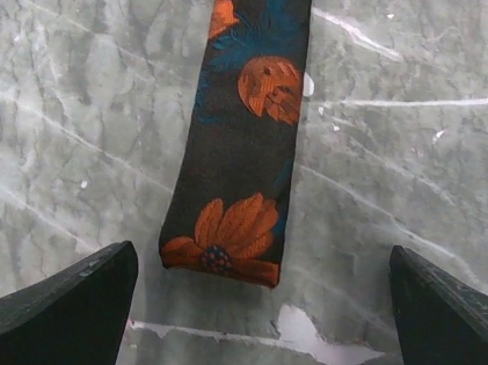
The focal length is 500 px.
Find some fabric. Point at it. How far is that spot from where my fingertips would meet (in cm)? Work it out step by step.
Where the fingertips would meet: pixel (261, 257), depth ≈ 14.9 cm
Fabric: pixel (223, 233), depth ≈ 14.1 cm
Forward = object depth - fingertip depth = 14.1 - 14.9 = -0.8 cm
Right of the fingertips ≈ -1.0 cm
Down from the fingertips ≈ -0.8 cm
Straight-line distance = √(forward² + right² + down²) = √((-0.8)² + (-1.0)² + (-0.8)²) = 1.5 cm
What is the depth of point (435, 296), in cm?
10.5
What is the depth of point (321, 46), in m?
0.172
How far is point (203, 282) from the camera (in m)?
0.158
